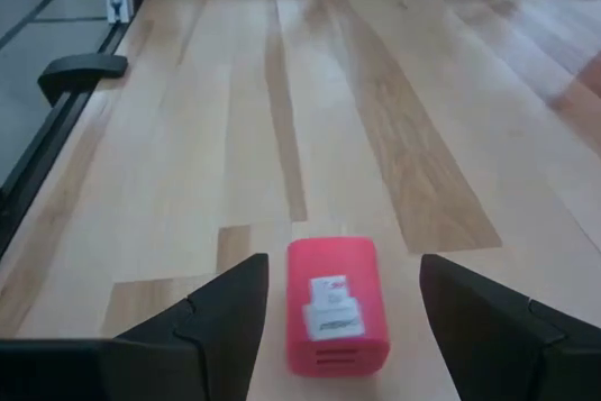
The lateral shift required before the jaws line up with the pink charger at (338, 343) is 0.002 m to the left.
Seen from the hand camera, aiming at the pink charger at (338, 343) calls for a shift down.
